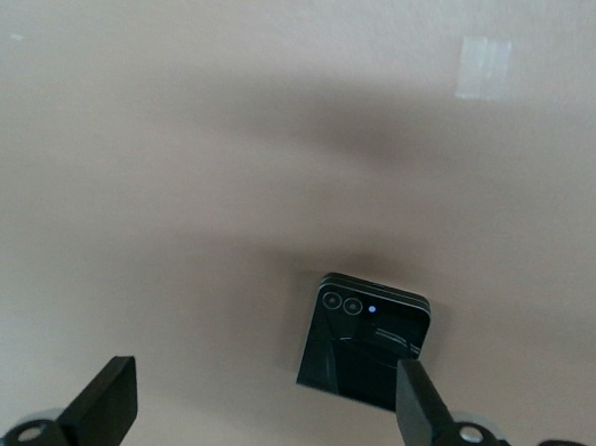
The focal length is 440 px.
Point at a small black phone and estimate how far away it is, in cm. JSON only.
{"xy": [369, 326], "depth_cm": 27.6}
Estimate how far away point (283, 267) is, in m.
0.289
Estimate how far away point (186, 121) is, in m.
0.270
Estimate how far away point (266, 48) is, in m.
0.246
